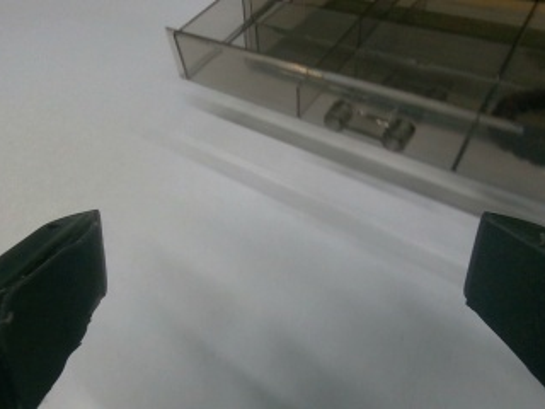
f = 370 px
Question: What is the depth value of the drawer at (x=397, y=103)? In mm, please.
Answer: 144mm

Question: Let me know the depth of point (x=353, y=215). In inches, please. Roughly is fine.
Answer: 7in

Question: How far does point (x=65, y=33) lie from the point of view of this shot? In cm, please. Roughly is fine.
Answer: 33cm

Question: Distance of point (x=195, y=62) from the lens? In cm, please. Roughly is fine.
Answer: 19cm

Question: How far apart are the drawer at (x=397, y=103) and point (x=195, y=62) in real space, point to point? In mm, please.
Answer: 107mm

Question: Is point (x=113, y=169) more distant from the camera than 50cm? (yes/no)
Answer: No

